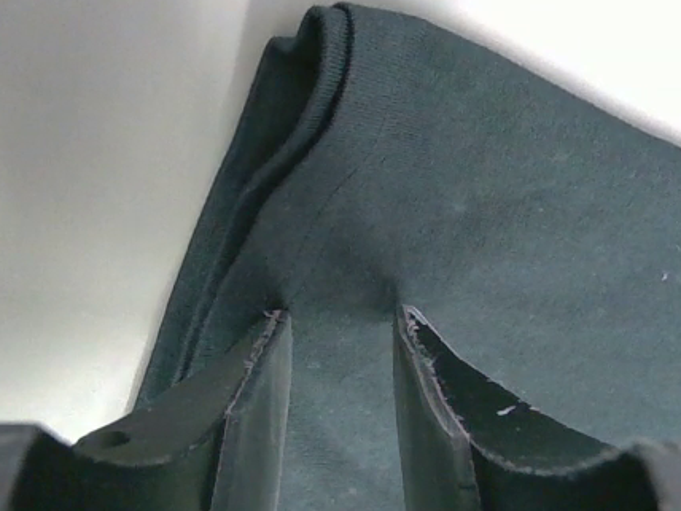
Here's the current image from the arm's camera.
Tell me the distance from the camera to the black cloth @ (x=533, y=225).
approximately 5.9 inches
I want to know how far the surface at (x=260, y=209) is from the camera.
approximately 5.1 inches
Which is closer to the camera if you compare the surface at (x=427, y=285) and the surface at (x=447, y=417)?
the surface at (x=447, y=417)
Say whether the surface at (x=124, y=319) is located less than 10 inches from the camera that shot this. (yes/no)
yes
